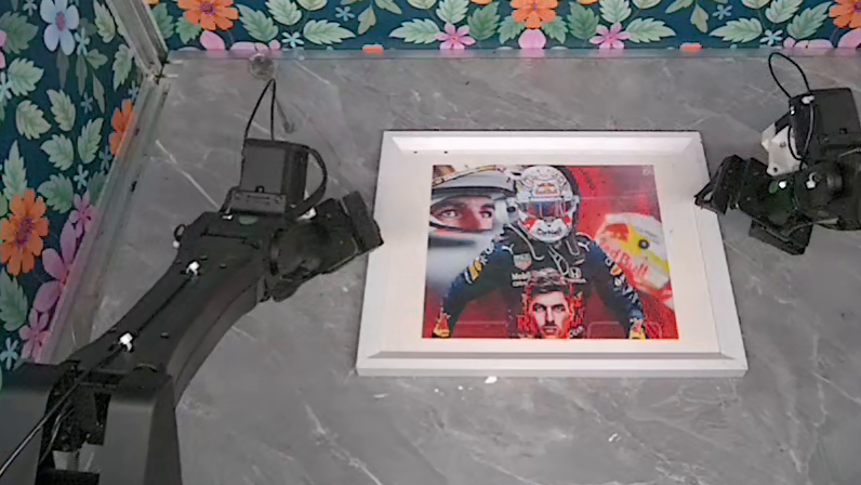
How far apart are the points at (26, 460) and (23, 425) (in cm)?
1.9
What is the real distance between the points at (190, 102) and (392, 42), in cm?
31.3
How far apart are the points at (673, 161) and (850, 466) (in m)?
0.411
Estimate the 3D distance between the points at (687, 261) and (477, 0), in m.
0.484
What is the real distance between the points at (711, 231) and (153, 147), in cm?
78.1
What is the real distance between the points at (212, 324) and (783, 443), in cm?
62.5
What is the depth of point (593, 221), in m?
1.031
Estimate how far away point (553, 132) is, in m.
1.131
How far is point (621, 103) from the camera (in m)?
1.175
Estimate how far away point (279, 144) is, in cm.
71.8
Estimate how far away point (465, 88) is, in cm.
119.2
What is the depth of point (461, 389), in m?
0.899
